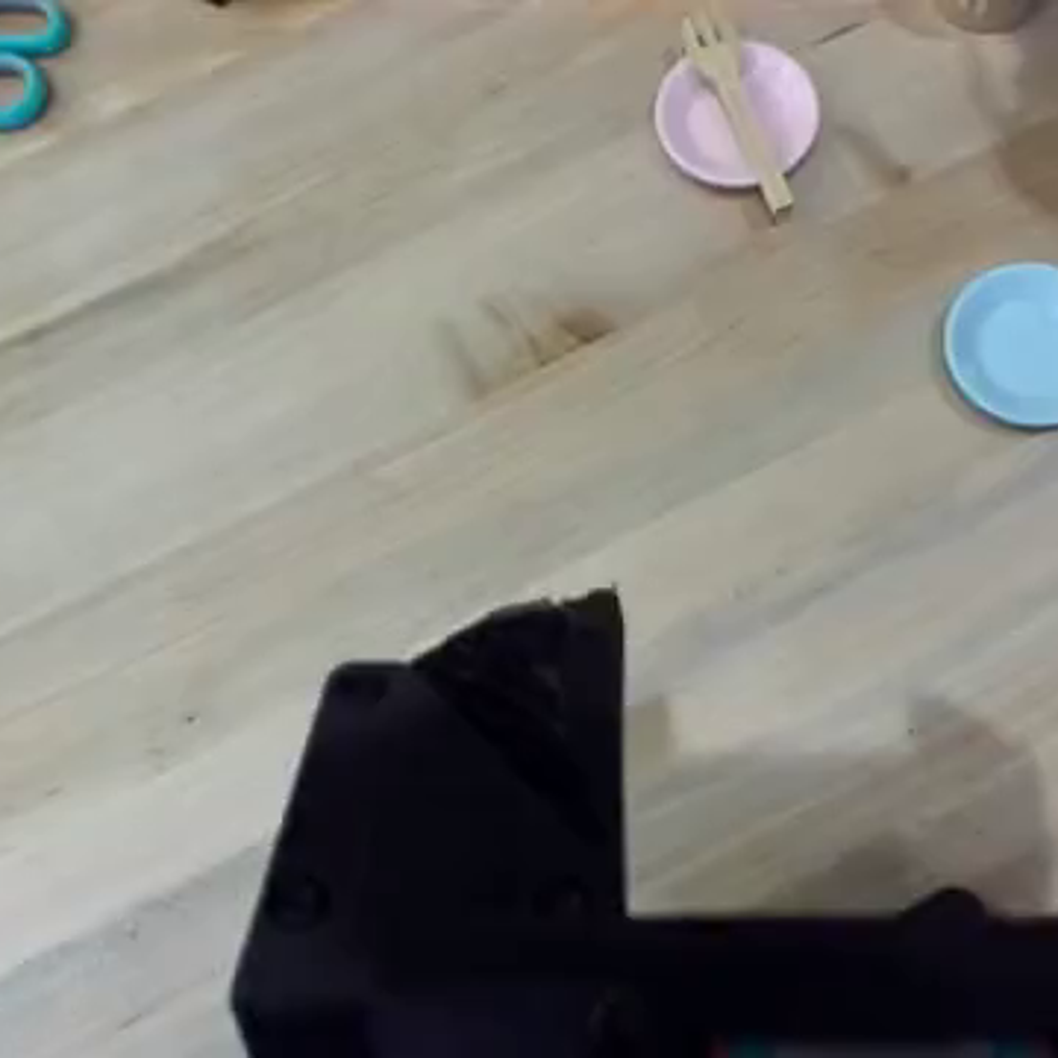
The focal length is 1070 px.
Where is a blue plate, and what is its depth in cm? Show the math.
Location: (1030, 333)
Opposite edges: (1033, 263), (1033, 427)
Span in pixels = 427 − 263 = 164 px
Physical span ≈ 7.9 cm
Depth = focal length × physical span ÷ span in pixels = 1070 × 7.9 ÷ 164 = 51.5 cm
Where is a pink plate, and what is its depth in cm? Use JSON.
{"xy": [689, 121], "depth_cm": 52.7}
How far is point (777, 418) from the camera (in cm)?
49.5
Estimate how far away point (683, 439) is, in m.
0.495
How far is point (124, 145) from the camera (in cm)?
54.3
